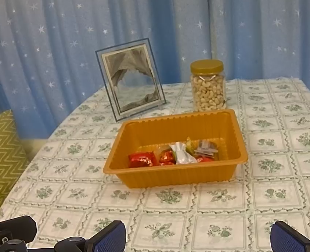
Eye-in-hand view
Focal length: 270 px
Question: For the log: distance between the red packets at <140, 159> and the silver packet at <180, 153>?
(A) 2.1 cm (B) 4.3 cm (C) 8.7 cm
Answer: (C)

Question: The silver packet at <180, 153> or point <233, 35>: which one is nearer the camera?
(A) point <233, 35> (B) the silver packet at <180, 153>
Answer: (B)

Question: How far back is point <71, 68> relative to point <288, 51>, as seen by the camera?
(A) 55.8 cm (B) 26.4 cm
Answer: (B)

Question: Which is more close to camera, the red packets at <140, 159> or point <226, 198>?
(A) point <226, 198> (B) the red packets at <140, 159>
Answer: (A)

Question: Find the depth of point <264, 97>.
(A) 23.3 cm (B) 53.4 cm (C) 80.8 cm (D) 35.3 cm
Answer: (C)

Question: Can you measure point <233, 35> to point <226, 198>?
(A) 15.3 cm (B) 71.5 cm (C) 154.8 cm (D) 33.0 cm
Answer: (B)

